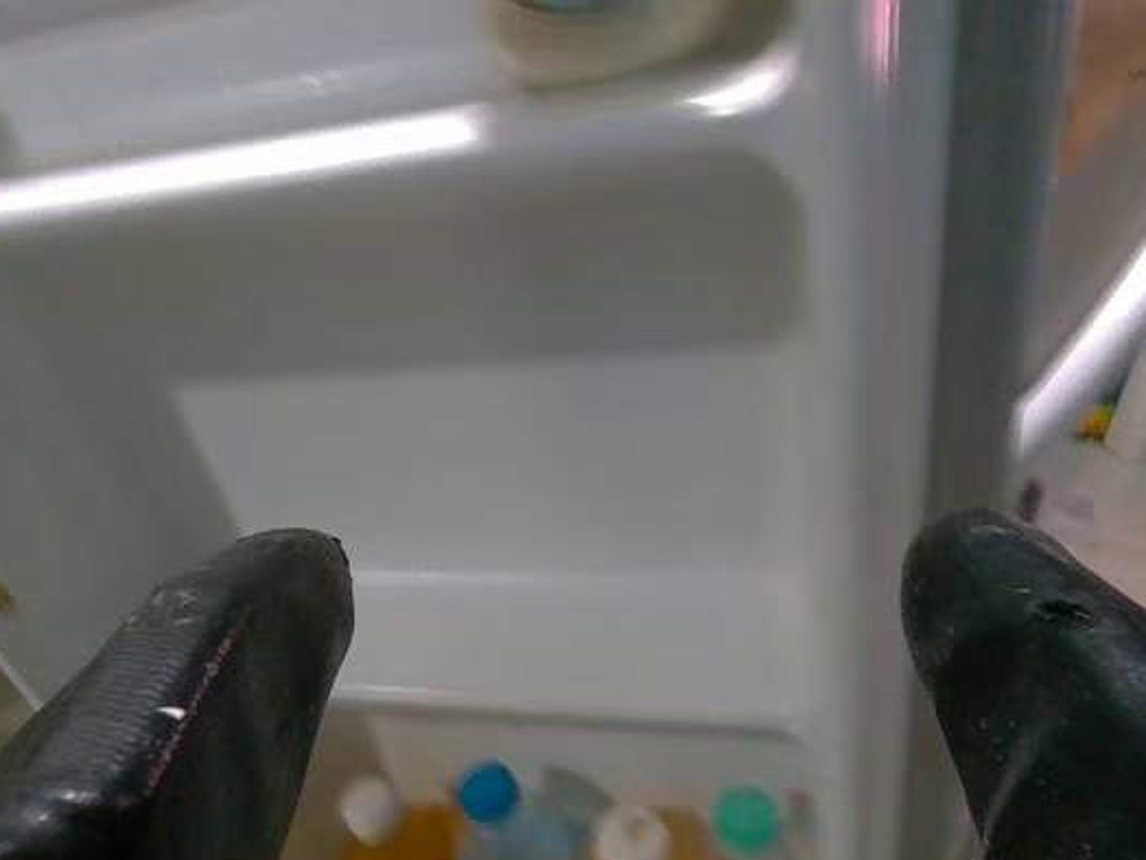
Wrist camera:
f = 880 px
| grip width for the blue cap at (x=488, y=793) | 0.03 m |
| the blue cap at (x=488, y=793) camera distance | 0.48 m |
